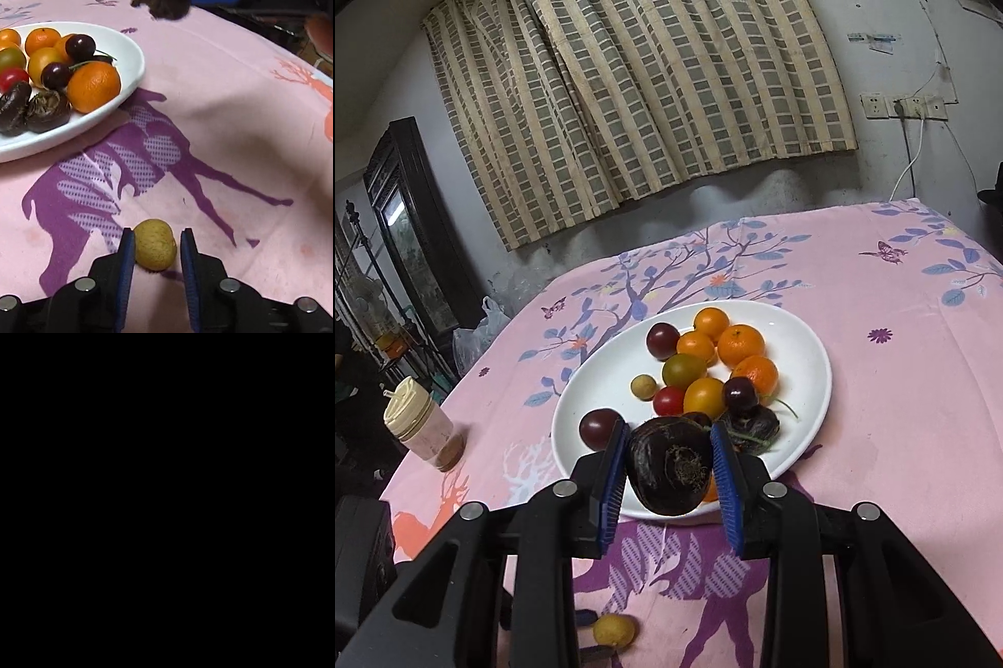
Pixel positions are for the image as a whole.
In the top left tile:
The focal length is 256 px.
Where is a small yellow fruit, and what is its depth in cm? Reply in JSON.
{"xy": [155, 249], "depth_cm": 12.4}
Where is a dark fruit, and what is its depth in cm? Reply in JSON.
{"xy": [168, 6], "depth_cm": 11.1}
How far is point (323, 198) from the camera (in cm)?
18.2
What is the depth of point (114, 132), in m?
0.20
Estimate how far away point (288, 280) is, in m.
0.14
